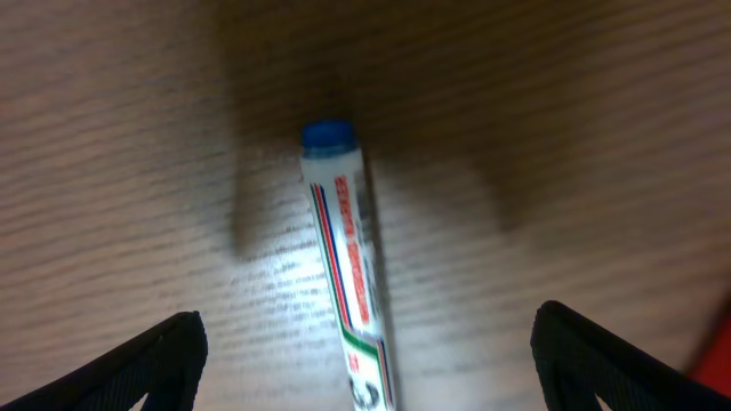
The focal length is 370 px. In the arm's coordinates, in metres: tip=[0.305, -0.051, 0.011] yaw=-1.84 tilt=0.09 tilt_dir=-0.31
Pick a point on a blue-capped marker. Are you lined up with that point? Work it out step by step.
Blue-capped marker: at (331, 158)
Going straight down, the gripper lands at: (361, 317)
Gap right in the image ≈ -0.006 m
Gap up in the image ≈ 0.045 m
Image right, in the arm's axes = (cos(yaw), sin(yaw)) = (cos(-1.84), sin(-1.84)) = (-0.266, -0.964)
Image up, in the arm's axes = (-sin(yaw), cos(yaw)) = (0.964, -0.266)
Move = gap right * image right + gap up * image up = -0.006 * (-0.266, -0.964) + 0.045 * (0.964, -0.266) = (0.045, -0.006) m
New position = tip + move = (0.305, -0.051) + (0.045, -0.006) = (0.350, -0.057) m
Length of the move = sqrt(0.045^2 + (-0.006)^2) = 0.045 m
Lined up (within 0.02 m)? 0.045 >= 0.02, so no
